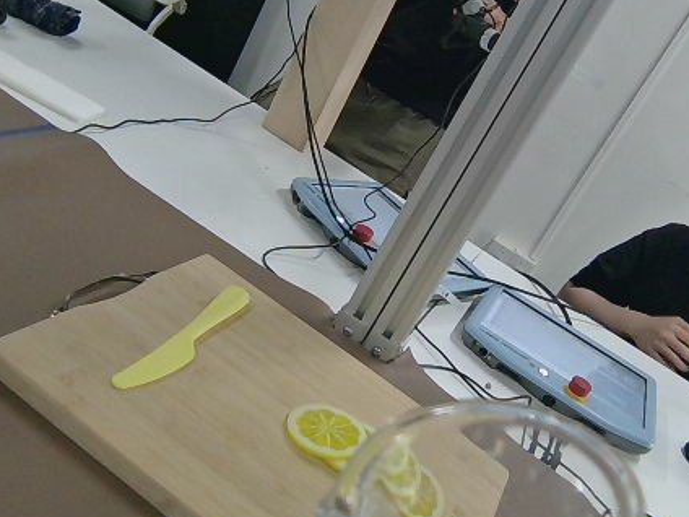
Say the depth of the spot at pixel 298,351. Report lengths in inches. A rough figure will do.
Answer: approx. 25 in
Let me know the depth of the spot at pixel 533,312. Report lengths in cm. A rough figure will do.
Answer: approx. 116 cm
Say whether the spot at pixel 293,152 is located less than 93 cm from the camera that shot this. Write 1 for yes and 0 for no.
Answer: 0
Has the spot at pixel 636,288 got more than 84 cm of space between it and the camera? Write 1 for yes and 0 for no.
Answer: 1
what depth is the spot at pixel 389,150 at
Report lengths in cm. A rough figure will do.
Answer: approx. 167 cm
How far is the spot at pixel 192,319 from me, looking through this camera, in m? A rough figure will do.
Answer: approx. 0.60 m
